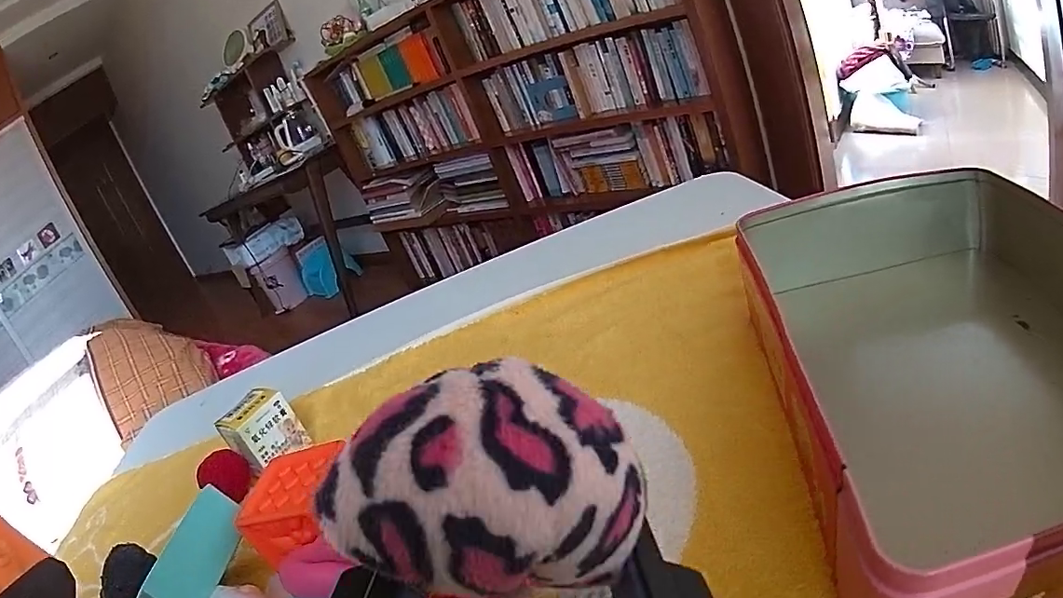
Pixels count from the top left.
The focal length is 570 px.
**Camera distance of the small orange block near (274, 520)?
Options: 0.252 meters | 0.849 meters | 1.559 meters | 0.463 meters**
0.252 meters

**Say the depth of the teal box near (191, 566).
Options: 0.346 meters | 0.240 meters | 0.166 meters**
0.240 meters

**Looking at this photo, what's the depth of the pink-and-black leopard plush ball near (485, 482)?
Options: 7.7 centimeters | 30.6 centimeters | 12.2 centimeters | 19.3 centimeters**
7.7 centimeters

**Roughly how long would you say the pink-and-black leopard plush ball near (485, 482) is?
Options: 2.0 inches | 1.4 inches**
2.0 inches

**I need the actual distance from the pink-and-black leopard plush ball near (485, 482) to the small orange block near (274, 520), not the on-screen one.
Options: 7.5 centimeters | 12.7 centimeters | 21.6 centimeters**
21.6 centimeters

